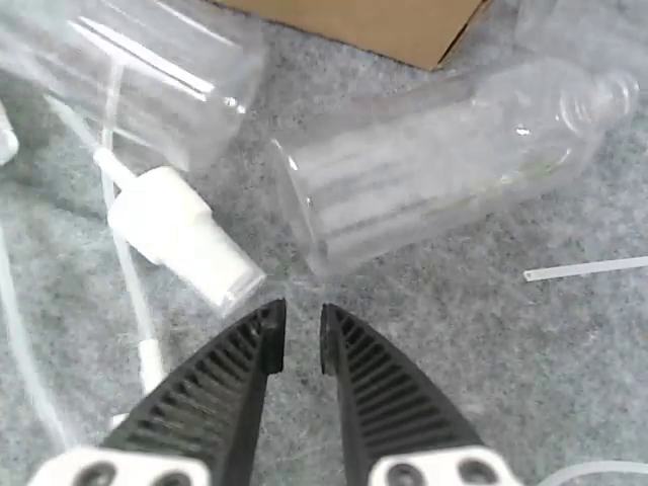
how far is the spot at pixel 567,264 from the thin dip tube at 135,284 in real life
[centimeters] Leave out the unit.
13.9
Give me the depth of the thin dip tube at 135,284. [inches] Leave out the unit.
5.4
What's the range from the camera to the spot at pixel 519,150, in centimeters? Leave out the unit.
15.7
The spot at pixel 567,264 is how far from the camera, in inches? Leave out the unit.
6.1
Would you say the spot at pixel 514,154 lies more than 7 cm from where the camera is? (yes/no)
yes
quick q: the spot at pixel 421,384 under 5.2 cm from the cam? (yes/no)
no
